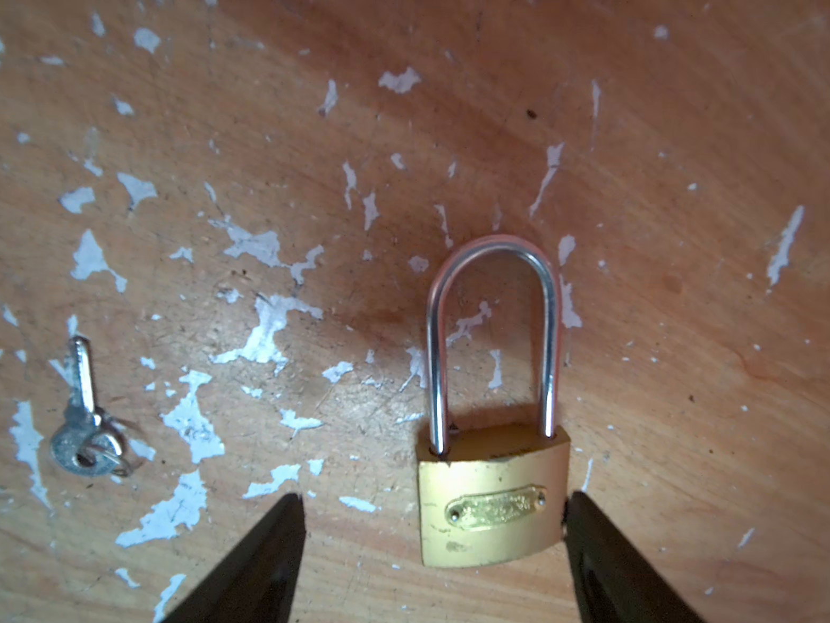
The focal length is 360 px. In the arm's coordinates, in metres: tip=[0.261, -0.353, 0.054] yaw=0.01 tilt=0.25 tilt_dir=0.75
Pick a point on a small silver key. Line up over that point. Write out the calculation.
Small silver key: pixel (89, 448)
Going straight down, the gripper lands at: (408, 419)
Error right in the image ≈ -0.104 m
Error up in the image ≈ 0.000 m
Image right, in the arm's axes = (cos(yaw), sin(yaw)) = (cos(0.01), sin(0.01)) = (1.000, 0.010)
Image up, in the arm's axes = (-sin(yaw), cos(yaw)) = (-0.010, 1.000)
Move = error right * image right + error up * image up = -0.104 * (1.000, 0.010) + 0.000 * (-0.010, 1.000) = (-0.104, -0.001) m
New position = tip + move = (0.261, -0.353) + (-0.104, -0.001) = (0.157, -0.354) m
Length of the move = sqrt((-0.104)^2 + (-0.001)^2) = 0.104 m
Already lined up (within 0.02 m)? 0.104 >= 0.02, so no
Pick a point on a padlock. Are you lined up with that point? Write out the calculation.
Padlock: pixel (492, 474)
Going straight down, the gripper lands at: (408, 419)
Error right in the image ≈ 0.027 m
Error up in the image ≈ -0.013 m
Image right, in the arm's axes = (cos(yaw), sin(yaw)) = (cos(0.01), sin(0.01)) = (1.000, 0.010)
Image up, in the arm's axes = (-sin(yaw), cos(yaw)) = (-0.010, 1.000)
Move = error right * image right + error up * image up = 0.027 * (1.000, 0.010) + (-0.013) * (-0.010, 1.000) = (0.027, -0.013) m
New position = tip + move = (0.261, -0.353) + (0.027, -0.013) = (0.288, -0.366) m
Length of the move = sqrt(0.027^2 + (-0.013)^2) = 0.030 m
Lined up (within 0.02 m)? 0.030 >= 0.02, so no
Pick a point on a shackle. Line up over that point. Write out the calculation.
Shackle: pixel (489, 244)
Going straight down, the gripper lands at: (408, 419)
Error right in the image ≈ 0.028 m
Error up in the image ≈ 0.060 m
Image right, in the arm's axes = (cos(yaw), sin(yaw)) = (cos(0.01), sin(0.01)) = (1.000, 0.010)
Image up, in the arm's axes = (-sin(yaw), cos(yaw)) = (-0.010, 1.000)
Move = error right * image right + error up * image up = 0.028 * (1.000, 0.010) + 0.060 * (-0.010, 1.000) = (0.027, 0.060) m
New position = tip + move = (0.261, -0.353) + (0.027, 0.060) = (0.288, -0.293) m
Length of the move = sqrt(0.027^2 + 0.060^2) = 0.066 m
Already lined up (within 0.02 m)? 0.066 >= 0.02, so no
